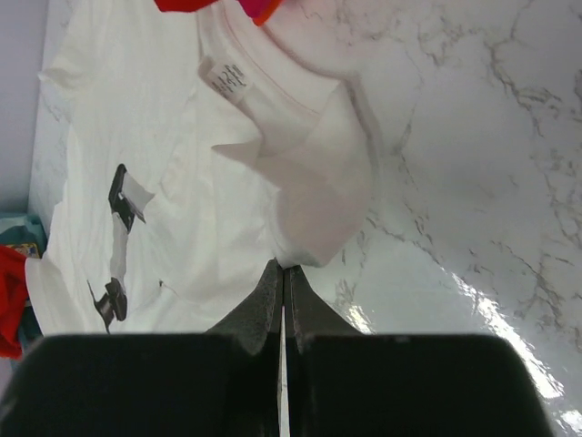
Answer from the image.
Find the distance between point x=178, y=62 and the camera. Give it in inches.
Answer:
10.7
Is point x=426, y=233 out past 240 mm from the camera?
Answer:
no
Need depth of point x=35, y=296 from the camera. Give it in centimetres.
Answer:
55.7
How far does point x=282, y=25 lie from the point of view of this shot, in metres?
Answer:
0.203
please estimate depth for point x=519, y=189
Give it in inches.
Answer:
5.3
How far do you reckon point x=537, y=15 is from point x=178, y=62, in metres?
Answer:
0.233
